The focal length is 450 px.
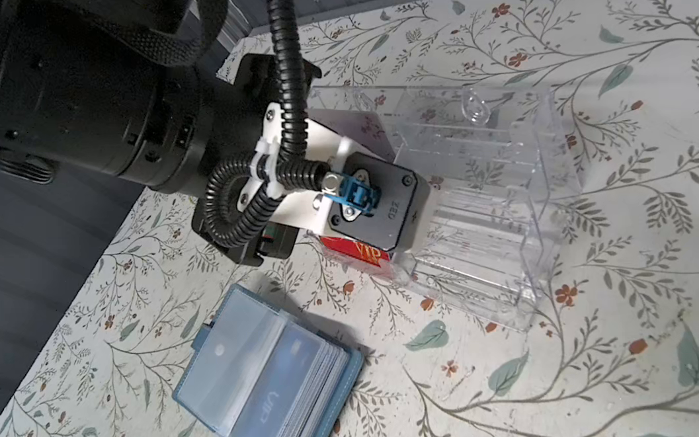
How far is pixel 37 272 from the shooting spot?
2.213ft

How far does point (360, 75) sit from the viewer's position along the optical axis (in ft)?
1.718

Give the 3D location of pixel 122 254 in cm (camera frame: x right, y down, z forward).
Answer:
(-31.0, 4.6, 64.1)

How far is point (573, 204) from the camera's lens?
11.68 inches

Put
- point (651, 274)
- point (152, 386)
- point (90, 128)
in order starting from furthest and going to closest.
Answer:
point (152, 386) > point (651, 274) > point (90, 128)

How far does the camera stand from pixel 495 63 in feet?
1.333

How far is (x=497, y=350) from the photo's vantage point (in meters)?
0.279

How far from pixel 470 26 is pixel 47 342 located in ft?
2.160

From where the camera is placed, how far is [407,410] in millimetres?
295

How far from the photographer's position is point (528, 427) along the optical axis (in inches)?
9.79

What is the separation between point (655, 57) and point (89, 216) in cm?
74.3

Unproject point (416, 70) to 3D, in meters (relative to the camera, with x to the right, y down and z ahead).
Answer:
(0.073, -0.147, 0.469)

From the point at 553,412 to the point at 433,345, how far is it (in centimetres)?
8.7

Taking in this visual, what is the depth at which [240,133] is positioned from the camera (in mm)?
218

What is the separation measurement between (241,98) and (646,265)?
0.245m

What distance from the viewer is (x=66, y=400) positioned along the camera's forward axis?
21.27 inches

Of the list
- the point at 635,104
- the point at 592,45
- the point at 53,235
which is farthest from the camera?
the point at 53,235

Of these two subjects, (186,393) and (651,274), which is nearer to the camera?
(651,274)

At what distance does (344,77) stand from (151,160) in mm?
375

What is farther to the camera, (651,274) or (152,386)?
(152,386)

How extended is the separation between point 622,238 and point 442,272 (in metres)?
0.123

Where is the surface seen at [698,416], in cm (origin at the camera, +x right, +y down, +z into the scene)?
(17.3, 9.2, 20.7)

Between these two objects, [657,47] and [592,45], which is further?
[592,45]
